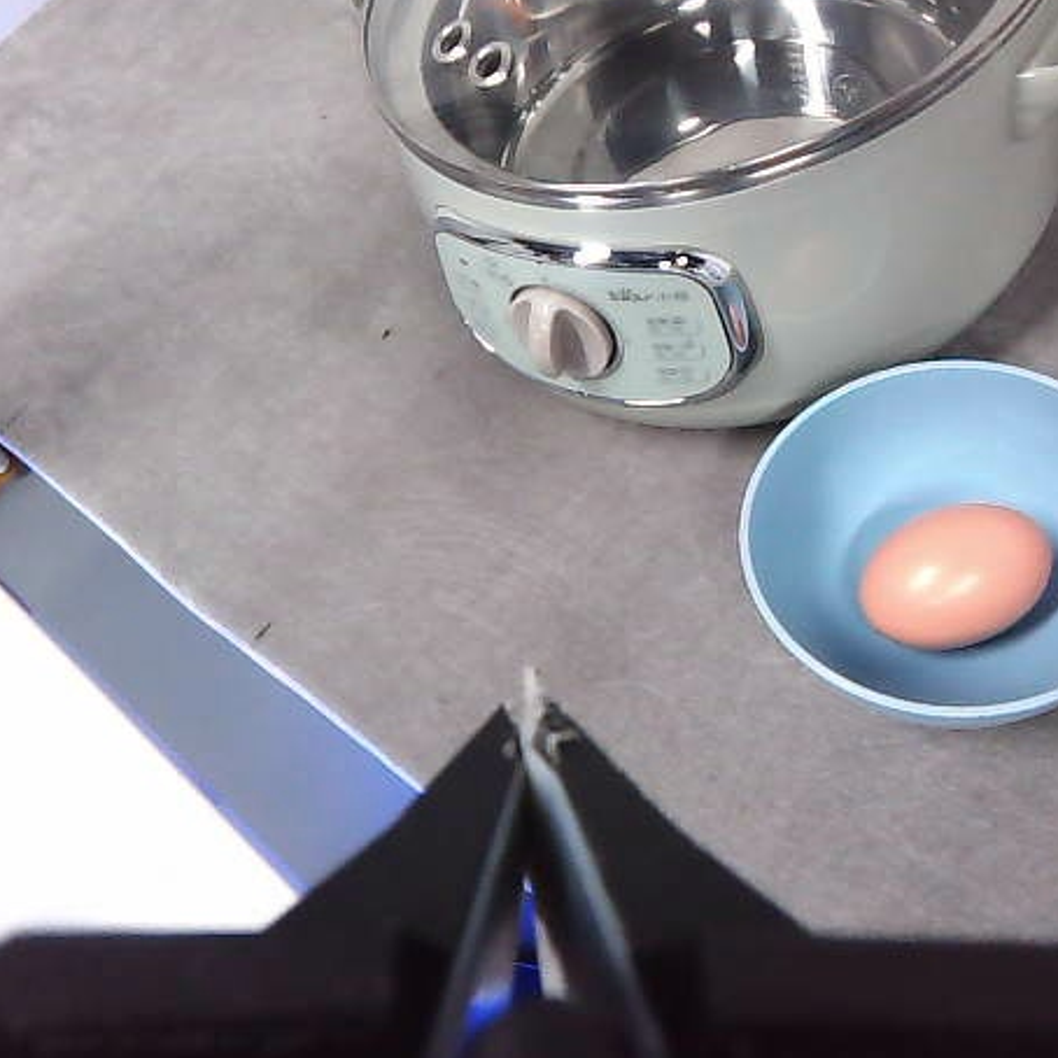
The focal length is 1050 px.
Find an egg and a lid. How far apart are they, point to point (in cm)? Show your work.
Egg: at (961, 574), depth: about 32.5 cm
Lid: at (567, 87), depth: about 43.9 cm
Gap in the image plane: about 23.0 cm
Depth gap = 43.9 - 32.5 = 11.4 cm
Distance = sqrt(gap in the image plane^2 + depth gap^2) = sqrt(23.0^2 + 11.4^2) = 25.7 cm
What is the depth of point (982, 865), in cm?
31.9
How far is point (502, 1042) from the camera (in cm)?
6.6
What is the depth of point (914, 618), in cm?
33.2
